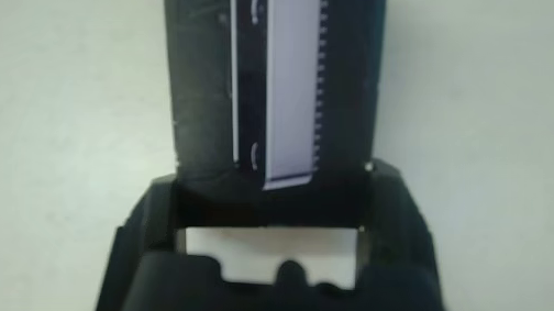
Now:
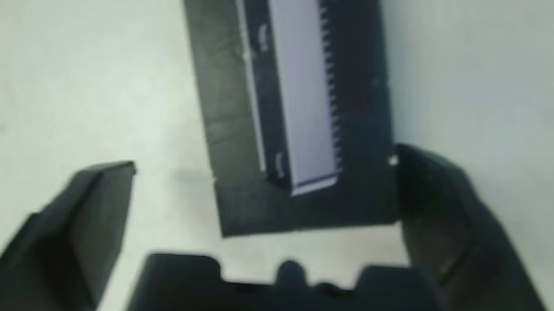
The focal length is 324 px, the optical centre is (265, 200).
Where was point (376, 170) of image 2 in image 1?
moved
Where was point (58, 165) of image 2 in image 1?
[47, 102]
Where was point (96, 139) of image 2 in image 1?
[91, 84]
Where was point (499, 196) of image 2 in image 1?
[415, 156]
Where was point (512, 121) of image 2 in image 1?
[422, 103]
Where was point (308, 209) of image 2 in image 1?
moved
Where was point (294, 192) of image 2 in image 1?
moved
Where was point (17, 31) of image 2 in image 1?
out of view
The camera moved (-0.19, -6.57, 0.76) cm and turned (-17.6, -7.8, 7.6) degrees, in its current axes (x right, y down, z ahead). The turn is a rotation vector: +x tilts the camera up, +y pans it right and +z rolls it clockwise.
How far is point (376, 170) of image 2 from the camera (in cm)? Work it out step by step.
Same point in image 1: it moved, so can't triangulate
Depth by eye ≈ 9.0 cm
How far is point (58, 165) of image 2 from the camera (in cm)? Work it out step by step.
Same point in image 1: (47, 102)
Lens distortion: small
With the camera's turn undone = (47, 102) rotated by (17.6, 7.8, -7.6) degrees = (65, 24)
Disparity in y = 24 - 165 = -141 px
Pixels from centre = 24 - 200 = -176 px
Depth = (focal length * move down - pixels from centre * move ahead) / disparity = (324 * (-6.57) - (-176) * 0.76) / (-141) = (-2128.68 - (-133.76)) / (-141) = -1994.92 / (-141) = 14.1 cm
